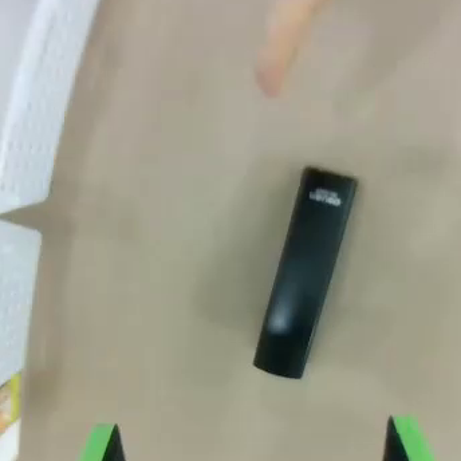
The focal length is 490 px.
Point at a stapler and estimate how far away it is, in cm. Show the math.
Pixel: (303, 274)
Edges: (278, 376), (331, 172)
Size in pixels = sqrt((331 - 278)^2 + (376 - 172)^2) = 211 px
Real size ≈ 10.9 cm
Distance = focal length * real size / size in pixels = 490 * 10.9 / 211 = 25.3 cm
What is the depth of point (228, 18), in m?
0.27
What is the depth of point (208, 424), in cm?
32.2
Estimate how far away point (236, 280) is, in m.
0.30
